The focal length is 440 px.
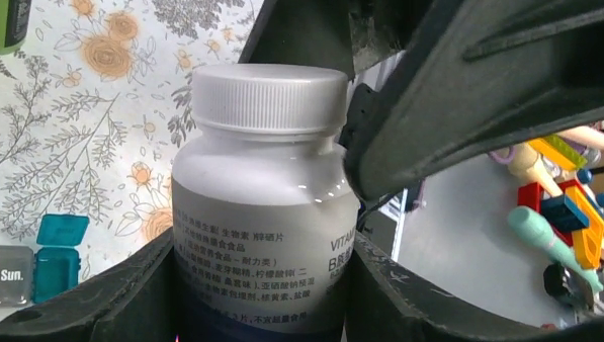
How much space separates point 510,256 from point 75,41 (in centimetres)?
62.8

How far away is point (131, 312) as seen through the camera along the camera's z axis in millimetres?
83

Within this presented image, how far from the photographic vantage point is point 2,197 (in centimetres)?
29.7

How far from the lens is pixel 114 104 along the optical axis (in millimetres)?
377

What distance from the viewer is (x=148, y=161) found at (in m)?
0.38

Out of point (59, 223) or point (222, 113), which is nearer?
point (222, 113)

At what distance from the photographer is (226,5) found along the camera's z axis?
1.662 feet

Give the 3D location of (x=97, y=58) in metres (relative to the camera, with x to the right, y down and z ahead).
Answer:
(-0.186, -0.103, 0.383)

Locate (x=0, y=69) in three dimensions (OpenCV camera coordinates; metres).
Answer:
(-0.241, -0.081, 0.329)

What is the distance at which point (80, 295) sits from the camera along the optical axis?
0.08 m

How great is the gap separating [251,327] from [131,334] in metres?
0.03

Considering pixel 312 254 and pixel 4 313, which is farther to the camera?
pixel 4 313

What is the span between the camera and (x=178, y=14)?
0.46m

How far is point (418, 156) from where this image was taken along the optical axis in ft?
0.31

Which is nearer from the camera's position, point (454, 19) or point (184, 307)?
point (454, 19)

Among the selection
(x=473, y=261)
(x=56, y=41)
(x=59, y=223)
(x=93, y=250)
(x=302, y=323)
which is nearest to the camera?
(x=302, y=323)

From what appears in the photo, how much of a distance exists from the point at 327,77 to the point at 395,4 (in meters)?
0.08

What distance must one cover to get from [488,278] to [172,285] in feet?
1.89

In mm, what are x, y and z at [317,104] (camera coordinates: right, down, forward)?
(3, -14, 95)

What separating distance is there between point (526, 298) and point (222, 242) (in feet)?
2.17

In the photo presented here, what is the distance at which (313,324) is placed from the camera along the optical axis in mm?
110

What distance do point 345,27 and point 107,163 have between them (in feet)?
0.90

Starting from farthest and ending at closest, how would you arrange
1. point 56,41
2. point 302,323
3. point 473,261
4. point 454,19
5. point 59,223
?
point 473,261 > point 56,41 > point 59,223 > point 302,323 > point 454,19
